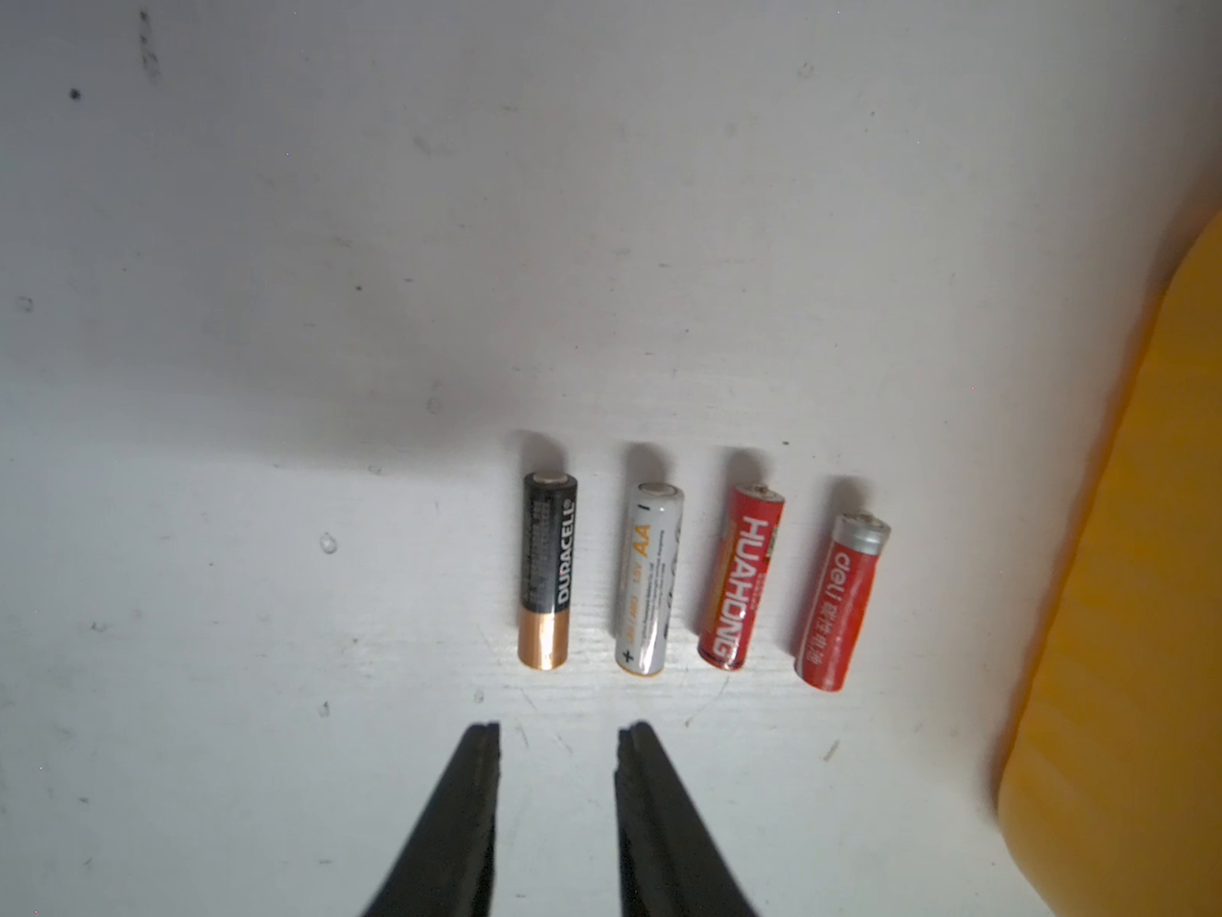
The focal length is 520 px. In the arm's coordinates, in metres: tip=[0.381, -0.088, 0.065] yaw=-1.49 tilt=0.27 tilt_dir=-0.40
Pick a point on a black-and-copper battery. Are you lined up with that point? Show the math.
Black-and-copper battery: at (546, 488)
Going straight down, the gripper lands at: (544, 625)
Error right in the picture ~ 0.001 m
Error up in the picture ~ 0.034 m
Picture right, in the arm's axes = (cos(yaw), sin(yaw)) = (cos(-1.49), sin(-1.49)) = (0.081, -0.997)
Picture up, in the arm's axes = (-sin(yaw), cos(yaw)) = (0.997, 0.081)
Move = error right * picture right + error up * picture up = 0.001 * (0.081, -0.997) + 0.034 * (0.997, 0.081) = (0.034, 0.002) m
New position = tip + move = (0.381, -0.088) + (0.034, 0.002) = (0.415, -0.086) m
Length of the move = sqrt(0.034**2 + 0.002**2) = 0.034 m
Lined up (within 0.02 m)? 0.034 >= 0.02, so no
